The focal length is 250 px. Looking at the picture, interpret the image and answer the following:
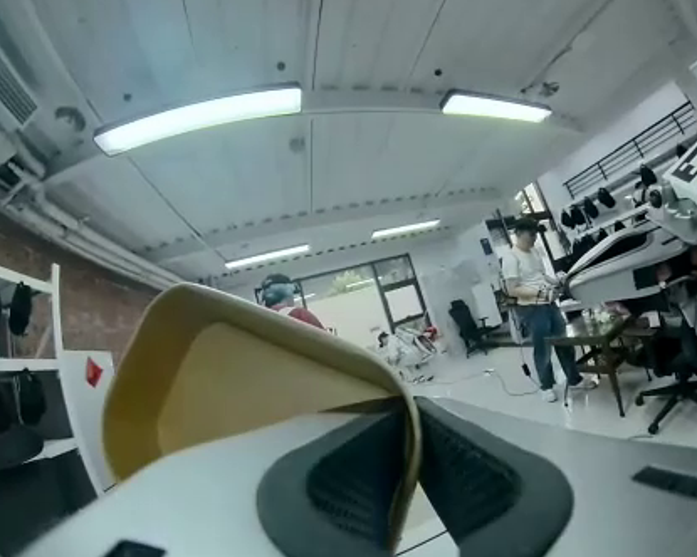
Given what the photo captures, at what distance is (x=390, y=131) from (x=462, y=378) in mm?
3771

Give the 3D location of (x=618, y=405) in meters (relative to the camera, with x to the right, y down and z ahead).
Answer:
(1.899, 0.981, 1.089)

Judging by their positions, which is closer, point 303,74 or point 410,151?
point 303,74

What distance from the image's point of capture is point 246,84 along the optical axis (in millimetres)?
1526

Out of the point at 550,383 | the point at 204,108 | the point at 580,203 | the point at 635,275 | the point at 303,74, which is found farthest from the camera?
the point at 580,203

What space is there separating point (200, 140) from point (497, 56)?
2608 millimetres

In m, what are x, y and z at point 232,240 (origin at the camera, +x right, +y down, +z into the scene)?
(-1.675, -0.527, 3.592)

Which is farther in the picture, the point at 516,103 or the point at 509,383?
the point at 509,383

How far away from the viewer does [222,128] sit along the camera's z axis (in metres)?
1.86

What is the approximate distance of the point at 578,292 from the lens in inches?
7.35

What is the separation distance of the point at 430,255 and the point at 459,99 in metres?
4.18

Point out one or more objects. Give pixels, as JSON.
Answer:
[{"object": "container", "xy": [225, 376]}]

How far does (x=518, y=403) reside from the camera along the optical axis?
7.116ft

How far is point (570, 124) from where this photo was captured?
223.5 cm

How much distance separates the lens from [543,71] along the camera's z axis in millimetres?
1538

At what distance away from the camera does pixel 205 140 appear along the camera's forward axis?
6.328 feet

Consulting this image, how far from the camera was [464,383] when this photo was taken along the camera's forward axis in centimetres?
354.4

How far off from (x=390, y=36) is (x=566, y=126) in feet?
9.00
